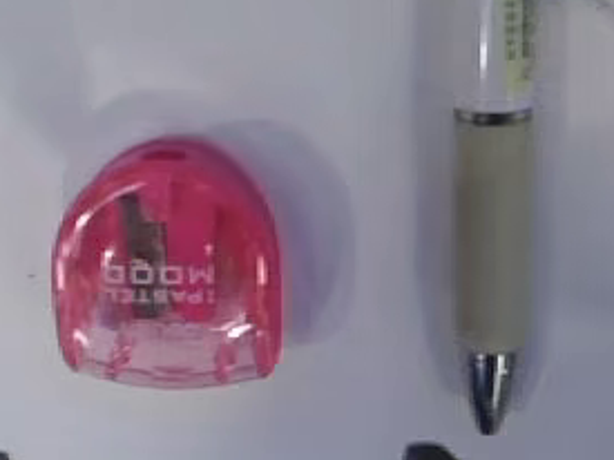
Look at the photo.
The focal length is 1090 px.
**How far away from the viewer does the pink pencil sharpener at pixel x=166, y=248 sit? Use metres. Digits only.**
0.174

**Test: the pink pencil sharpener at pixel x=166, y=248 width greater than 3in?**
nope

